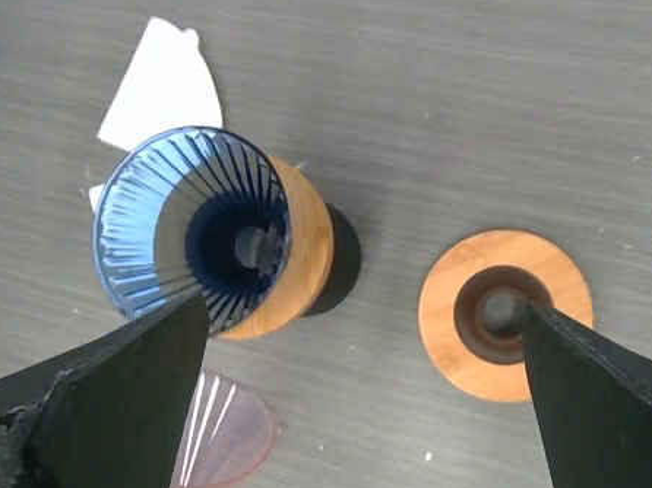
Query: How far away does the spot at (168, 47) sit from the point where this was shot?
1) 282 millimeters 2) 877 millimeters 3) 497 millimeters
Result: 3)
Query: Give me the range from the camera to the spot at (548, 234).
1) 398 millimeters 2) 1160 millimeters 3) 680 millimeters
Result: 1)
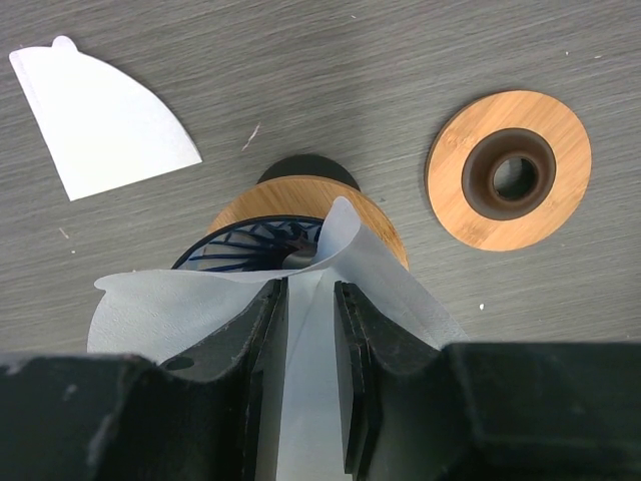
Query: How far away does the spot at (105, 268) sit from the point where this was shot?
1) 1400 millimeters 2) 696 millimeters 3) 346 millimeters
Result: 3)
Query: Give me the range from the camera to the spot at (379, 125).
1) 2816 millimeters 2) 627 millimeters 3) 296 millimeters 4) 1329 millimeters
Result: 3)
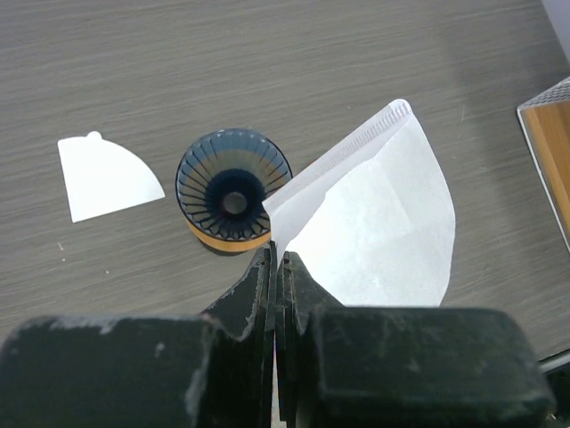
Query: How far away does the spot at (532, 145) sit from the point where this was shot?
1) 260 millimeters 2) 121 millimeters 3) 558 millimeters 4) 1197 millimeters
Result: 3)
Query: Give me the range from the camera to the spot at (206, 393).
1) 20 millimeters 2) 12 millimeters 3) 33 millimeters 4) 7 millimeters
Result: 3)
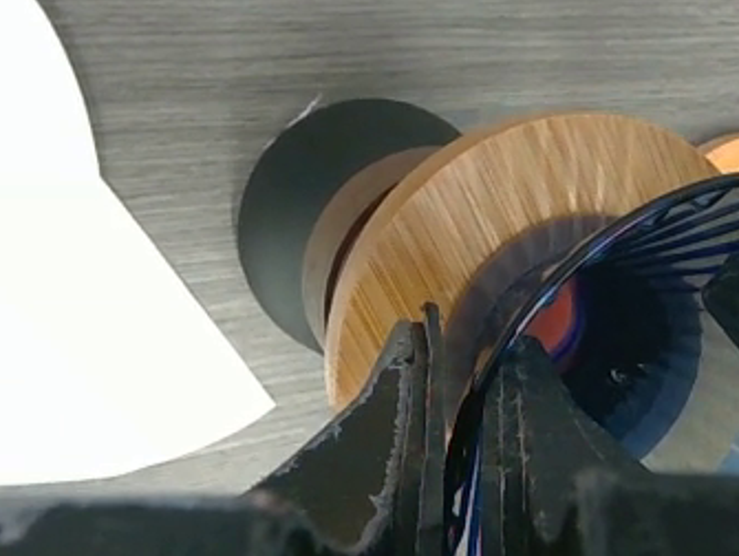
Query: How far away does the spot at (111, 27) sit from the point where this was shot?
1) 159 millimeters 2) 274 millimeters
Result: 2)
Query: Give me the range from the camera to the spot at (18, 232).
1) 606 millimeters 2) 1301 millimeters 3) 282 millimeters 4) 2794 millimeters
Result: 3)
